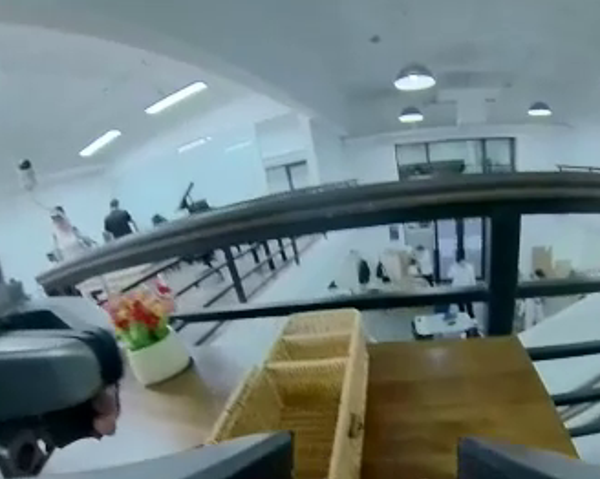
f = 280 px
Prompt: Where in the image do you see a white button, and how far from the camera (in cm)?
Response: The camera can't see the white button from here.

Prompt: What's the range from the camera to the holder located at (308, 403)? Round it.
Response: The camera is 35 centimeters from the holder located at (308, 403).

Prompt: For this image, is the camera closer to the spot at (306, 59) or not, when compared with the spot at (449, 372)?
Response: No.

